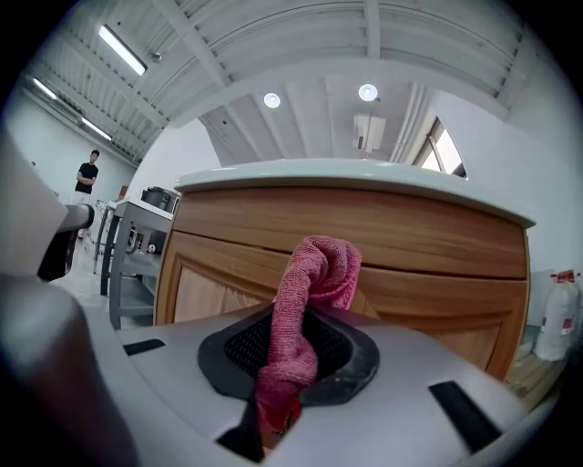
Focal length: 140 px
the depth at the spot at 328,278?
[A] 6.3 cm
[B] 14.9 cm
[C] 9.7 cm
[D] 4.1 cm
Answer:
C
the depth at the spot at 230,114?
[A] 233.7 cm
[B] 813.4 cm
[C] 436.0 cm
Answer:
C
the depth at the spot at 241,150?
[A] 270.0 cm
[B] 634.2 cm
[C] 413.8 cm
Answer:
B
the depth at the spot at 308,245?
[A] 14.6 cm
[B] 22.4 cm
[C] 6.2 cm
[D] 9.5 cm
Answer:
D
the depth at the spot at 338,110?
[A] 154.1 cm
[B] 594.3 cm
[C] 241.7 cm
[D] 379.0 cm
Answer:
D
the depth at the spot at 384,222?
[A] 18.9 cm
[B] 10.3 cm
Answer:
B
